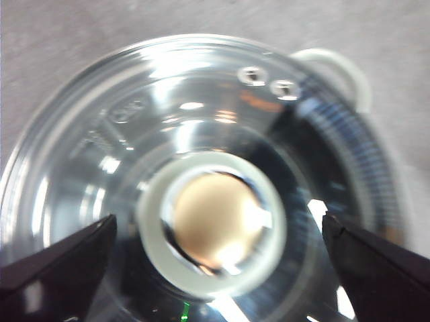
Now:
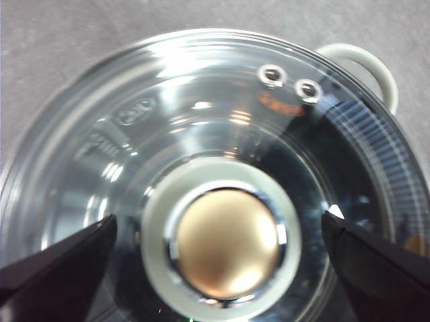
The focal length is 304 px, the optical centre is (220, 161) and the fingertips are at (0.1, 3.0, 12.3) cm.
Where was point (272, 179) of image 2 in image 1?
[258, 170]
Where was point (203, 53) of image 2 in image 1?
[188, 56]
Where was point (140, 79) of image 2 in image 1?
[132, 80]
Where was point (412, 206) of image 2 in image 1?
[385, 201]
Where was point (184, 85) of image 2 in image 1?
[173, 86]
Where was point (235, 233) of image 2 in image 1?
[224, 210]
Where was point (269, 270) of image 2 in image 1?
[253, 244]
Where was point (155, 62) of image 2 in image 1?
[145, 64]
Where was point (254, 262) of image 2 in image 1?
[241, 235]
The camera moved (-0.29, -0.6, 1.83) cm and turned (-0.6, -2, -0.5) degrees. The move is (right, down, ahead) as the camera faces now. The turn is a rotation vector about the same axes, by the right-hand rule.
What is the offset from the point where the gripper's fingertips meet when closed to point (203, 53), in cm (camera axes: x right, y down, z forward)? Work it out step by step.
Match in image 1: (188, 56)
Lens distortion: small
Without the rotation = (188, 56) rotated by (0.6, 2, 0.5) degrees = (200, 53)
Shift in x = 200 - 203 = -3 px, too small to triangulate
Depth by eye ≈ 19.4 cm
Right of the camera = (x - centre x) · depth / focal length = (203 - 220) · 19.4 / 304 = -1.1 cm
Down from the camera = (y - centre y) · depth / focal length = (53 - 161) · 19.4 / 304 = -6.9 cm
From the fingertips = (right, down, depth) - fingertips = (-1.1, -6.9, 19.4) - (0.1, 3.0, 12.3) = (-1.2, -9.9, 7.1) cm
Would the fingertips close on that exact spot? no
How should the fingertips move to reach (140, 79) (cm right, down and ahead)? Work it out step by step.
Match in image 1: (132, 80)
Lens distortion: small
Without the rotation = (132, 80) rotated by (0.6, 2, 0.5) degrees = (144, 77)
Shift in x = 144 - 140 = 4 px, too small to triangulate
Depth by eye ≈ 19.2 cm
Right of the camera = (x - centre x) · depth / focal length = (140 - 220) · 19.2 / 304 = -5.1 cm
Down from the camera = (y - centre y) · depth / focal length = (79 - 161) · 19.2 / 304 = -5.2 cm
From the fingertips = (right, down, depth) - fingertips = (-5.1, -5.2, 19.2) - (0.1, 3.0, 12.3) = (-5.2, -8.2, 6.9) cm
Would the fingertips close on that exact spot? no
